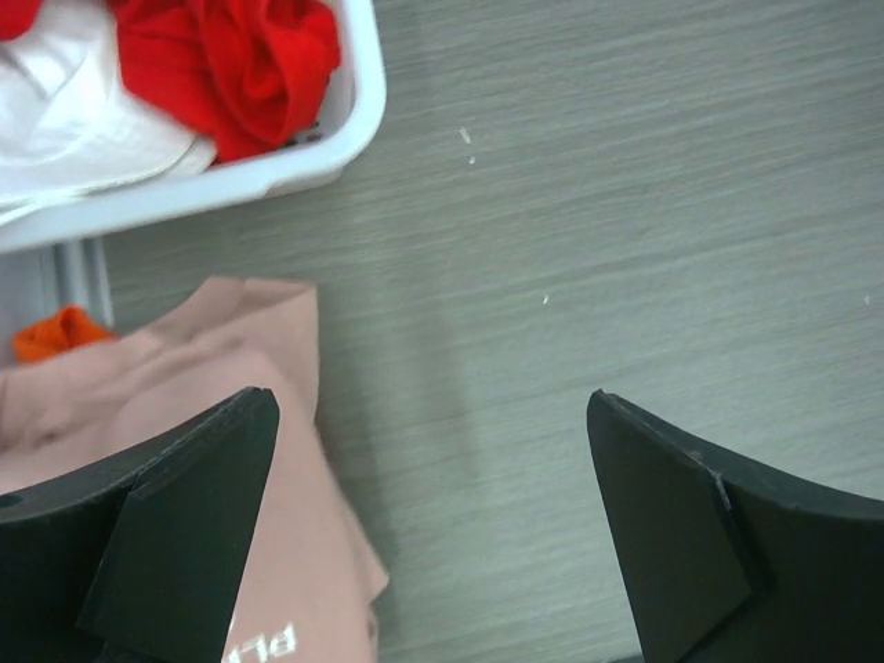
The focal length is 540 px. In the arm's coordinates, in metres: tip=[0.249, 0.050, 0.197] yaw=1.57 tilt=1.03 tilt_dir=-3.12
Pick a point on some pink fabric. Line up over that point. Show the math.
Pink fabric: pixel (93, 401)
Spot straight below the gripper: (442, 410)
Error right in the image ≈ -0.178 m
Error up in the image ≈ 0.003 m
Image right, in the arm's axes = (cos(yaw), sin(yaw)) = (cos(1.57), sin(1.57)) = (0.001, 1.000)
Image up, in the arm's axes = (-sin(yaw), cos(yaw)) = (-1.000, 0.001)
Move = error right × image right + error up × image up = -0.178 × (0.001, 1.000) + 0.003 × (-1.000, 0.001) = (-0.003, -0.178) m
New position = tip + move = (0.249, 0.050) + (-0.003, -0.178) = (0.246, -0.128) m
Length of the move = √((-0.003)² + (-0.178)²) = 0.178 m
Already lined up (within 0.02 m)? 0.178 ≥ 0.02, so no
